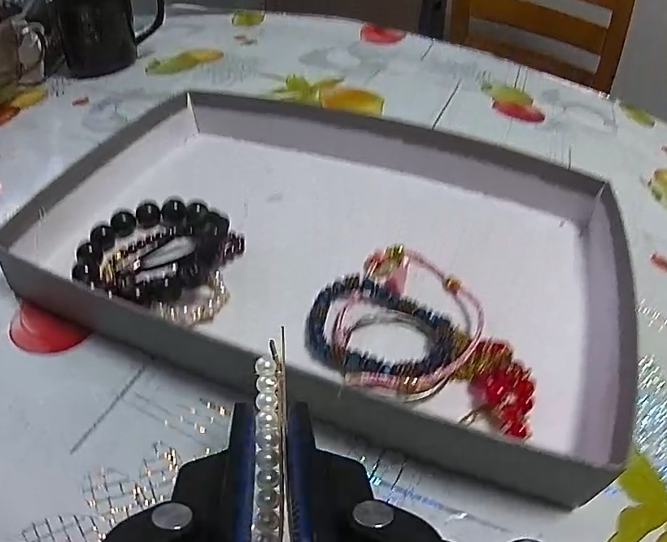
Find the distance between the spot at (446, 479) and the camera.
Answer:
I'd say 0.175 m.
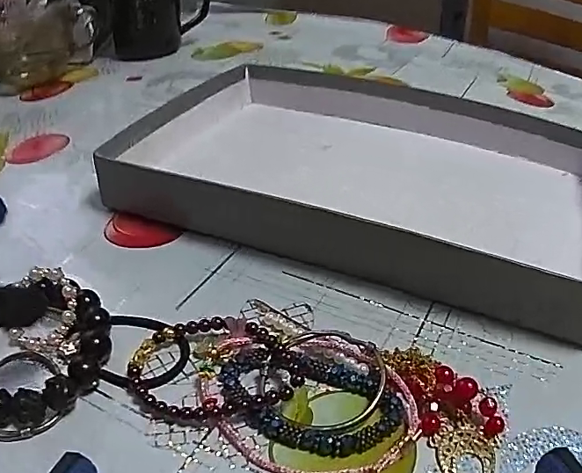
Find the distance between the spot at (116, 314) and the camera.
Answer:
I'd say 0.249 m.
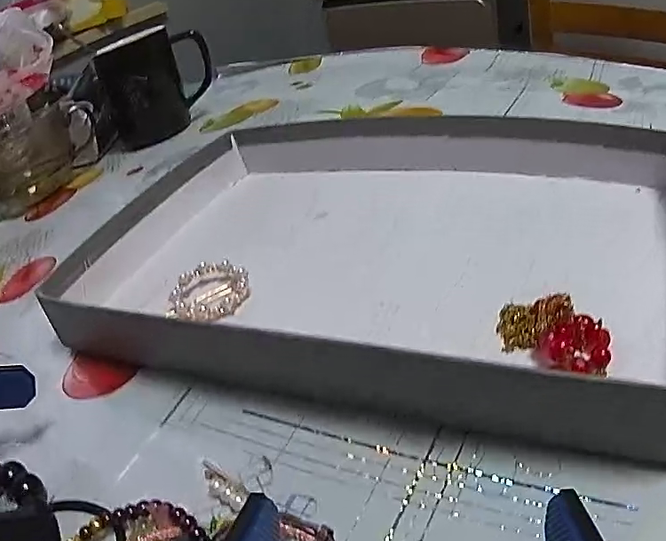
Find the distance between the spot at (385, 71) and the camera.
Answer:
I'd say 0.577 m.
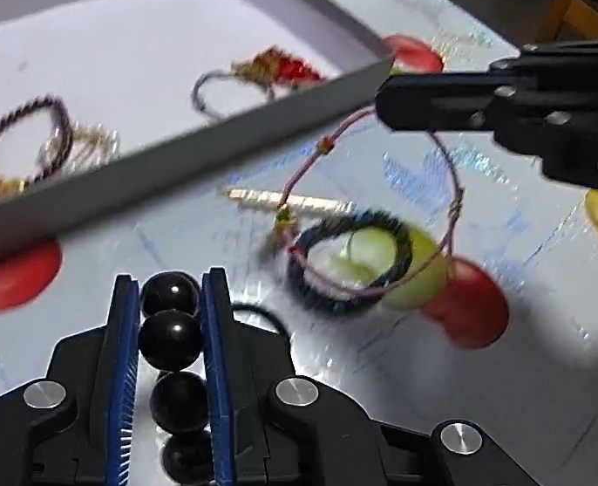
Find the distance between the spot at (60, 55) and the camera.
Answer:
I'd say 0.294 m.
